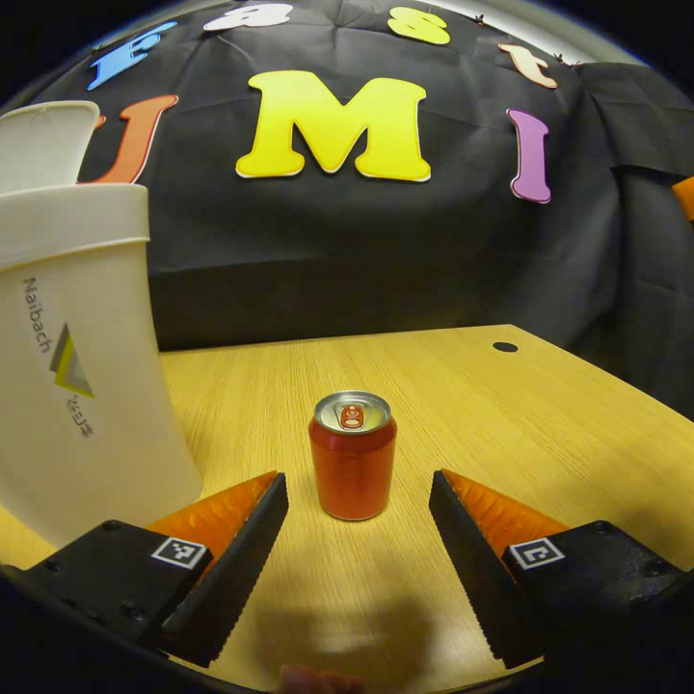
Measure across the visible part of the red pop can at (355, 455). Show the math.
True size ≈ 5.3 cm
Opposite edges: (313, 455), (392, 455)
Apparent size = 392 - 313 = 79 px
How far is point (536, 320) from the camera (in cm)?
71.0
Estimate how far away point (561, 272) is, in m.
0.657
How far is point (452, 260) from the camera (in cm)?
57.8
